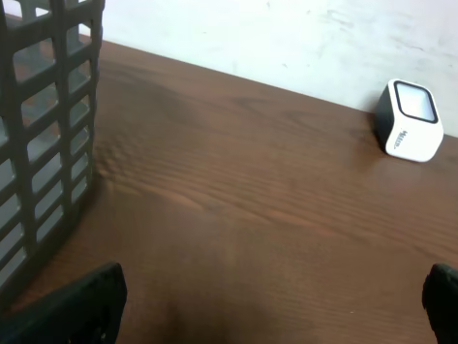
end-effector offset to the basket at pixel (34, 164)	Left: 12.2 cm, up: 0.4 cm, forward: 7.5 cm.
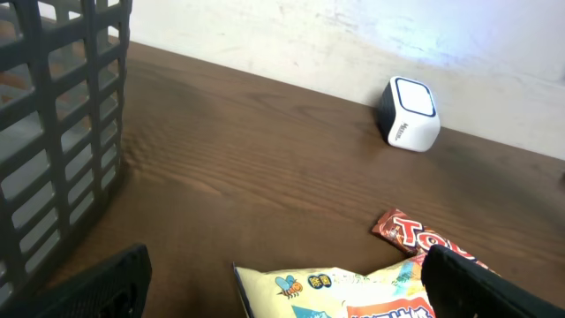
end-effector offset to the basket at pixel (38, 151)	Left: 11.6 cm, up: 1.6 cm, forward: 5.2 cm.
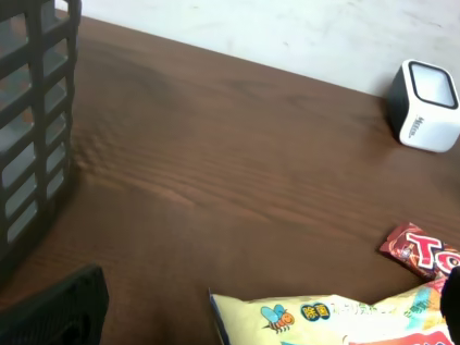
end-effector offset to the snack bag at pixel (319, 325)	Right: 2.8 cm, down: 10.1 cm, forward: 6.9 cm.
